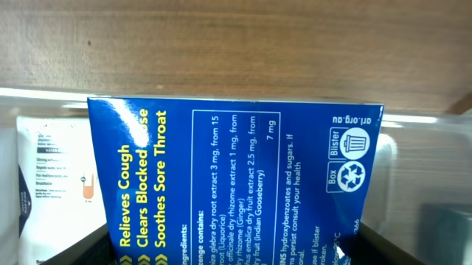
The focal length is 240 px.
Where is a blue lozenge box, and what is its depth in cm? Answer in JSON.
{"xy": [234, 176], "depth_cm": 6.6}
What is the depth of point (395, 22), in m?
0.213
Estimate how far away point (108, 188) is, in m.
0.065
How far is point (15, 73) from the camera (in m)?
0.181
